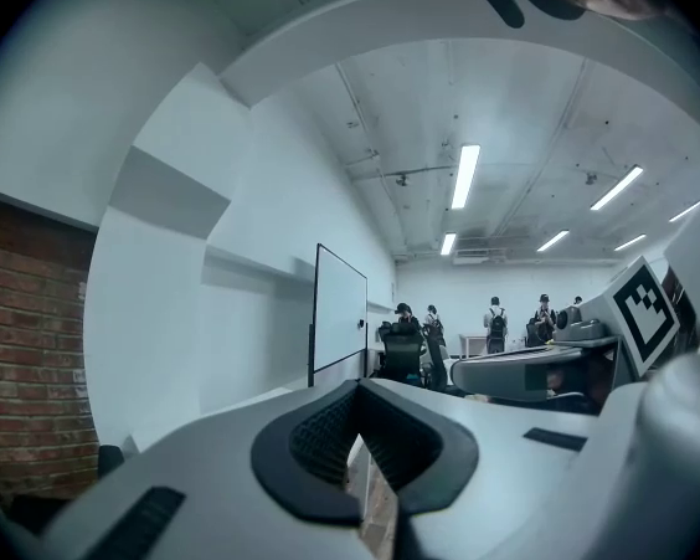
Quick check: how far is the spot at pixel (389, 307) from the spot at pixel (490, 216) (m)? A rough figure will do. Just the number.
3.03
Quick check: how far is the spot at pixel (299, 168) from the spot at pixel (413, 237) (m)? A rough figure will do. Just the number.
3.62
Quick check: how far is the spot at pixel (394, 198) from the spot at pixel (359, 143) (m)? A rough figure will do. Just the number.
1.27
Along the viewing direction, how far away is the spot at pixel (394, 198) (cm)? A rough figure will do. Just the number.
294
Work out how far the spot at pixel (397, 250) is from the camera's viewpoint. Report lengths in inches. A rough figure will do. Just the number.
190
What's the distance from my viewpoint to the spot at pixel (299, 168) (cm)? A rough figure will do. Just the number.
136
